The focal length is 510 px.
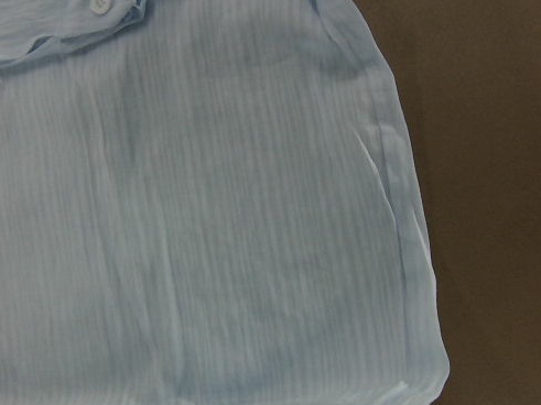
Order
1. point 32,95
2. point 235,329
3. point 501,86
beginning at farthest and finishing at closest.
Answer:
point 32,95
point 235,329
point 501,86

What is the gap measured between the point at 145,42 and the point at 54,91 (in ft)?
0.198

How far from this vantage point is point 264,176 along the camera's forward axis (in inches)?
10.26

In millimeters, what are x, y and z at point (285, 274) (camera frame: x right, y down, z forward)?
(8, 36, 258)

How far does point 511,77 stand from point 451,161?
0.048m

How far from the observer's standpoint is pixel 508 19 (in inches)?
9.51

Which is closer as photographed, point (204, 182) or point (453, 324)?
point (453, 324)

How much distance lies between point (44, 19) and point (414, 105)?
209 mm

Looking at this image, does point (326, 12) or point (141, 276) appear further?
point (141, 276)

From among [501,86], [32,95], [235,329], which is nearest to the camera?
[501,86]

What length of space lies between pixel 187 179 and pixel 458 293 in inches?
5.75

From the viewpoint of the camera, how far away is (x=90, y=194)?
0.280m

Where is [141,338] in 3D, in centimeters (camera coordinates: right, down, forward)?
(-6.8, 7.2, 27.2)

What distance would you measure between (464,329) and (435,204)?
0.060 m

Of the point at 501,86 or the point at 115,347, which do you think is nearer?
the point at 501,86

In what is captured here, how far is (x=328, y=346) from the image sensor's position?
9.95 inches

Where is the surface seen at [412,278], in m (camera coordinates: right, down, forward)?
(0.068, 0.036, 0.244)

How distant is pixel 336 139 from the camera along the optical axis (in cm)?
25.3

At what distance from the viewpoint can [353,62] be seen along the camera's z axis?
251mm

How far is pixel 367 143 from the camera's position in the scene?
25.0 centimetres

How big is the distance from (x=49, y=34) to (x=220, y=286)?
6.74 inches

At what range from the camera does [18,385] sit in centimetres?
28.5

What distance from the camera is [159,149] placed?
27.2cm
